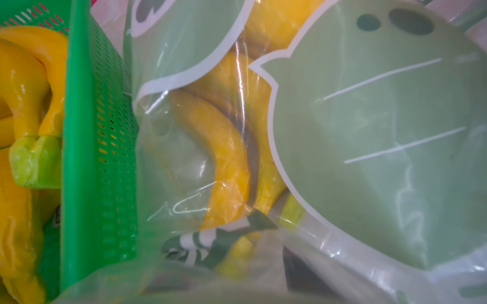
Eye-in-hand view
The banana at pixel column 229, row 157 lies at roughly 11.7 centimeters from the camera.
Compared with the fingertips, the banana at pixel column 229, row 157 sits off to the side by 0.8 centimeters to the left.
In the end effector frame, the vertical misalignment between the approach axis and the banana at pixel column 229, row 157 is 3.0 centimeters up.
